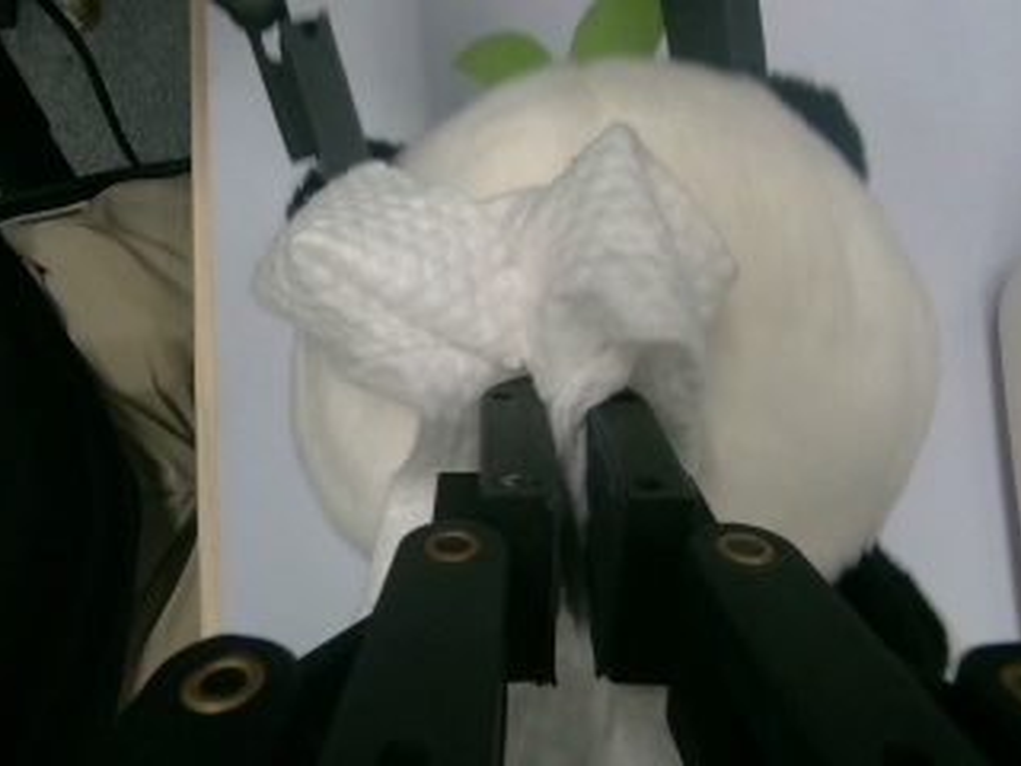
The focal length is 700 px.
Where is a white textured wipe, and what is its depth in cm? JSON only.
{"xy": [559, 282], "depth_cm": 9.8}
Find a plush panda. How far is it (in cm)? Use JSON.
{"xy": [799, 422], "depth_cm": 11.5}
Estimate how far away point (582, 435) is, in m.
0.096
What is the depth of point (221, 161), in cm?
27.4
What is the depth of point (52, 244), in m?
0.358
